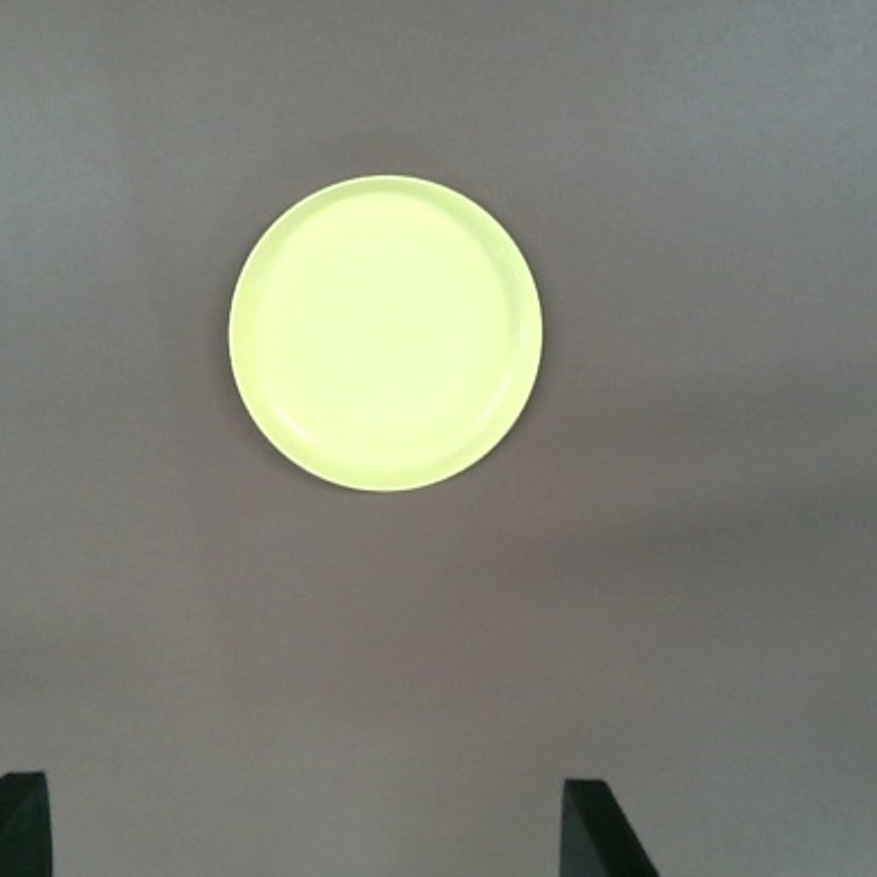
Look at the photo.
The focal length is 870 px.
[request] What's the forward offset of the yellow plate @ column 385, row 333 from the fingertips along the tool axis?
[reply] 37.5 centimeters
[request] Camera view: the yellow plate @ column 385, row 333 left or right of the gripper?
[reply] Right
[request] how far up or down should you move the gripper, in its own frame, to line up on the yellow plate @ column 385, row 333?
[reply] Up 10.8 centimeters
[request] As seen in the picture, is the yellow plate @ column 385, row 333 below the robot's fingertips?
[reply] No
